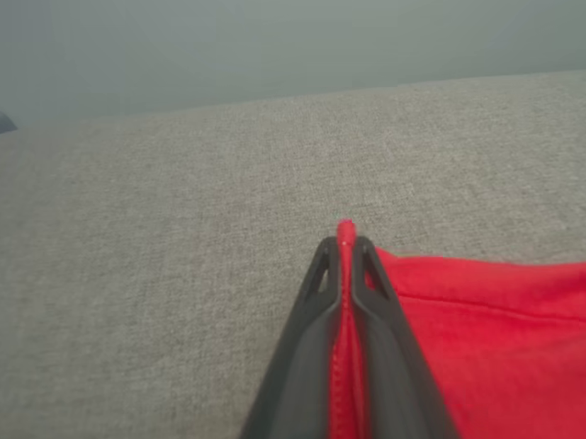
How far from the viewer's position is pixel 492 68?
0.46 m

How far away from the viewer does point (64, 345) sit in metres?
0.11

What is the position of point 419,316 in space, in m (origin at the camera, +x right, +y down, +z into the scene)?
(0.039, 0.030, 0.103)

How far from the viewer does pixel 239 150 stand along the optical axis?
0.563 feet

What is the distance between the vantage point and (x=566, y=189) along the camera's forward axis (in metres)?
0.13

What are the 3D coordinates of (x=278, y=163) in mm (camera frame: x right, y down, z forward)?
(-6, -25, 160)

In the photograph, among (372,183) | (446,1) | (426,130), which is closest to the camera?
(372,183)

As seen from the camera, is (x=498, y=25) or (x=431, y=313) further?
(x=498, y=25)

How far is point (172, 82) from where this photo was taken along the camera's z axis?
1.530 ft

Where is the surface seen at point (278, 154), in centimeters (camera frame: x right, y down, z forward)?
(-0.6, -3.0, 16.5)

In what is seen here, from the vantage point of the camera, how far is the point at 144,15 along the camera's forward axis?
1.325 ft

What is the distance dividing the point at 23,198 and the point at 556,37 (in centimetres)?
60.9

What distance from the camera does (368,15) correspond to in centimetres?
41.2

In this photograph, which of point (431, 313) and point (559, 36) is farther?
point (559, 36)

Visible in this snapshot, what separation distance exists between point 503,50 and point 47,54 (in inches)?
22.63

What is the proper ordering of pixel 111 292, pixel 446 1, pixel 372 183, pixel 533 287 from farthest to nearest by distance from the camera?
pixel 446 1, pixel 372 183, pixel 111 292, pixel 533 287

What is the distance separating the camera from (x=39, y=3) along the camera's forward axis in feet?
1.28

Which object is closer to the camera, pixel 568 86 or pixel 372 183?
pixel 372 183

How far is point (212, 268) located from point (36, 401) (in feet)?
0.19

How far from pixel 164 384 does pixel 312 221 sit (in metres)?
0.07

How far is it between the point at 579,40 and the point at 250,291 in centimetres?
60.5

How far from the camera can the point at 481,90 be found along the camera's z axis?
19.3cm

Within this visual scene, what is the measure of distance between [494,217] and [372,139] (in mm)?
70
